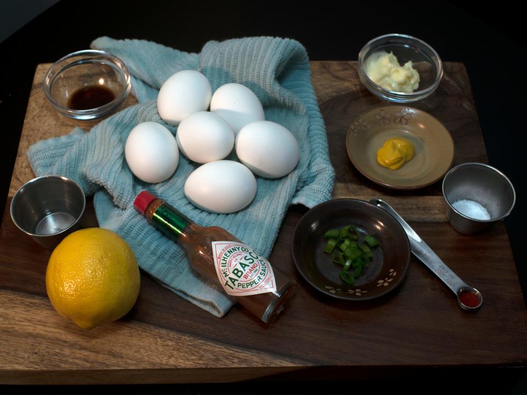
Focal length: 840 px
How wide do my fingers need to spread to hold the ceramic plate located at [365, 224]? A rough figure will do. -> About 0.09 meters.
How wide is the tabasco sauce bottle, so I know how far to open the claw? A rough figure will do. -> About 0.04 meters.
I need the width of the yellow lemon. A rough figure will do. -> About 0.07 meters.
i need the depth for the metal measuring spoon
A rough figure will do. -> About 0.65 meters.
